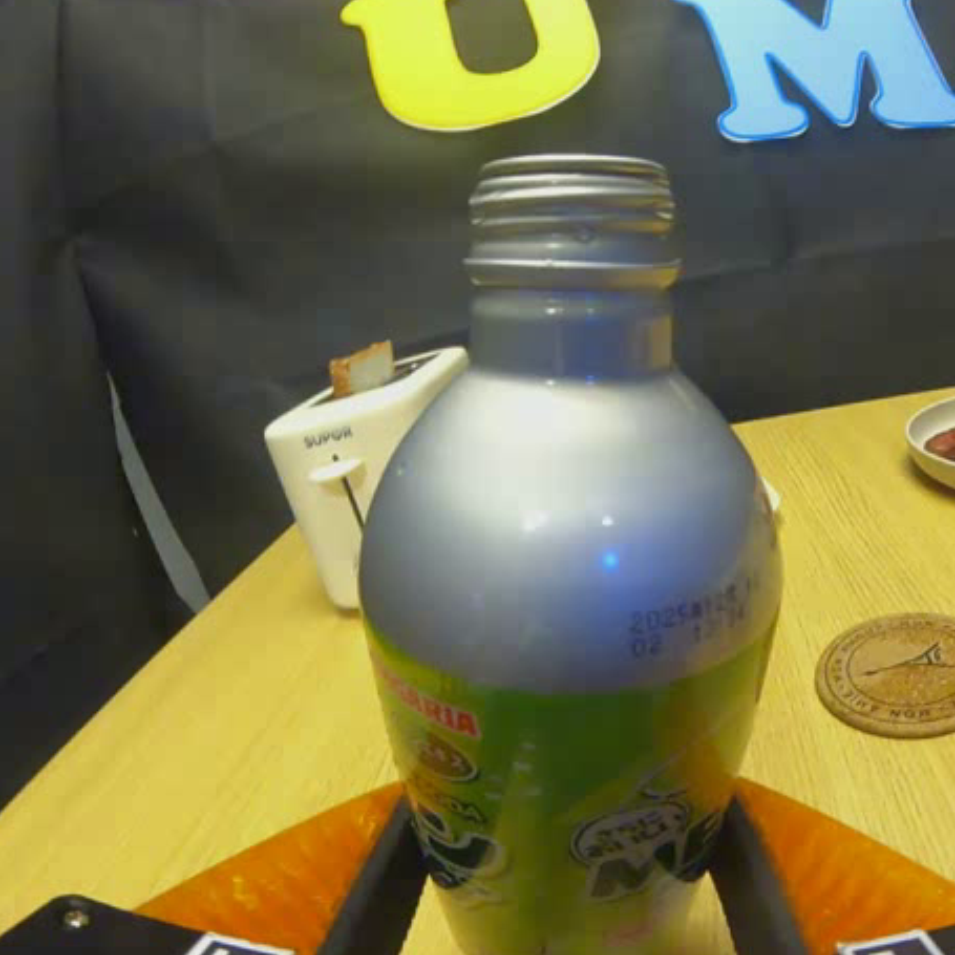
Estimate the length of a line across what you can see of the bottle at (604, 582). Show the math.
True size ≈ 5.8 cm
Endpoints: (365, 517), (774, 629)
Apparent size = sqrt((774 - 365)^2 + (629 - 517)^2) = 424 px
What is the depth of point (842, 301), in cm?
69.8
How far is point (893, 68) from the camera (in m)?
0.578
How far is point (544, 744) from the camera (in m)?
0.085
